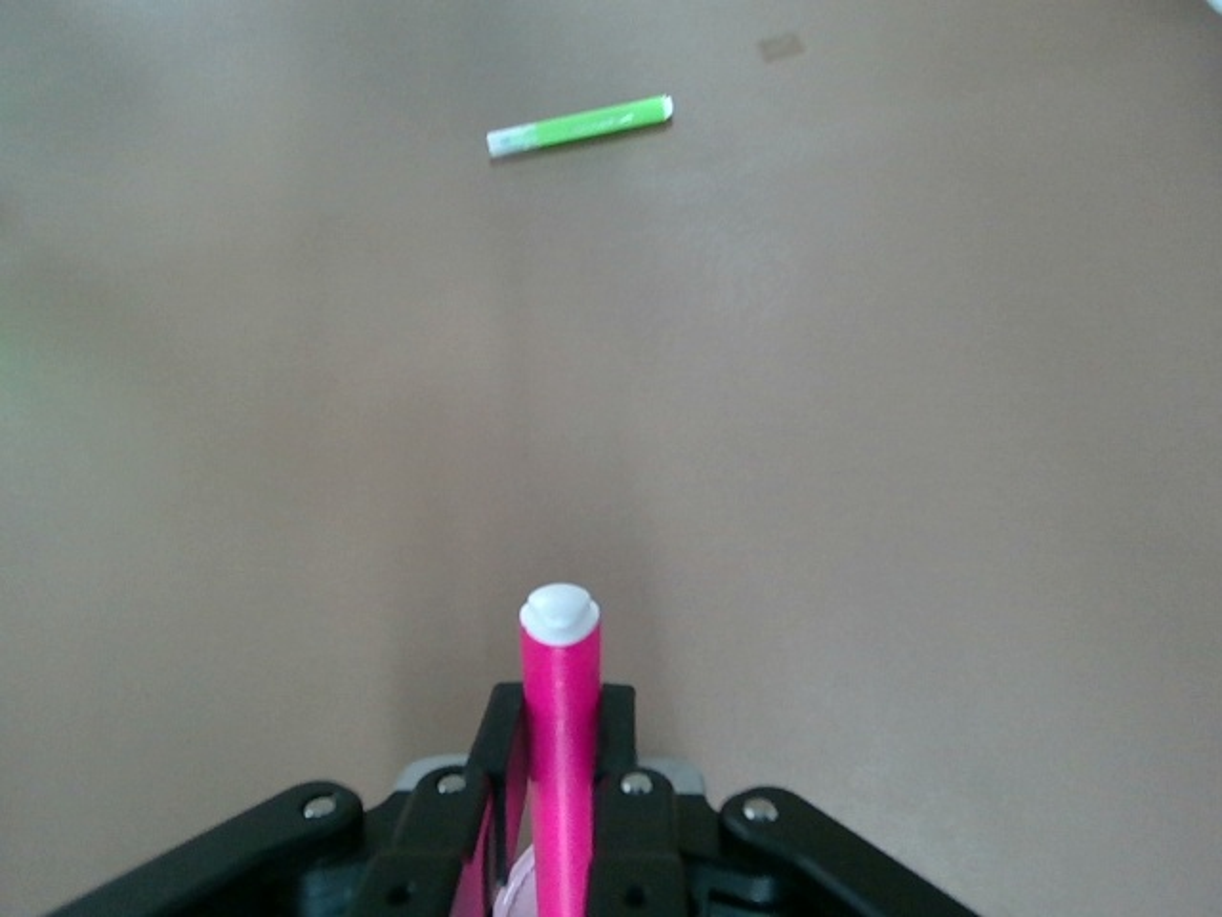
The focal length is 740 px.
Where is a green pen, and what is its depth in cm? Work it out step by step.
Position in the image: (655, 109)
Opposite edges: (487, 145), (672, 106)
Size in the image = √((672 − 487)² + (145 − 106)²) = 189 px
Actual size ≈ 13.3 cm
Depth = focal length × actual size ÷ size in the image = 740 × 13.3 ÷ 189 = 52.1 cm
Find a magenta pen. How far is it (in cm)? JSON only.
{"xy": [562, 639], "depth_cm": 13.8}
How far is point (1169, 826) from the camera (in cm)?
32.3
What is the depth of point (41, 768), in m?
0.396
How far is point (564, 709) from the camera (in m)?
0.142
